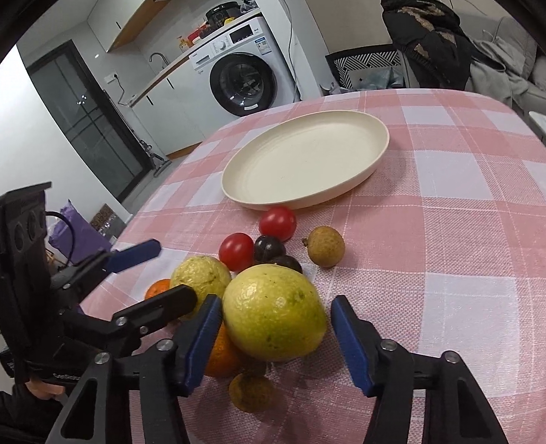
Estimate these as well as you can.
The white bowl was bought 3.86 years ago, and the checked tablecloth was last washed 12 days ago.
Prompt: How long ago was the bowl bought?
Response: The bowl was bought 3.86 years ago.

Prompt: farther from camera: the large yellow-green round fruit near (275, 312) than the spot at pixel (439, 148)? Format: JSON
Response: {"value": false}

Prompt: What's the 3D distance the spot at pixel (324, 369) to the spot at pixel (363, 408)? Give it in mm. No need to be exact. Format: JSON
Response: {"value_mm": 34}

Prompt: Need depth of the spot at pixel (243, 113) from the camera. Give it in mm. No need to be exact. Format: JSON
Response: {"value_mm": 1497}

Prompt: The large yellow-green round fruit near (275, 312) and the spot at pixel (439, 148): distance? Give it in mm. No need to be exact. Format: JSON
Response: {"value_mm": 246}

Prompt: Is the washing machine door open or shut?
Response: The washing machine door is shut.

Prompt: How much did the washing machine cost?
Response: Can't tell from the photo

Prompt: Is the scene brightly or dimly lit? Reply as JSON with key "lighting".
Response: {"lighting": "bright"}

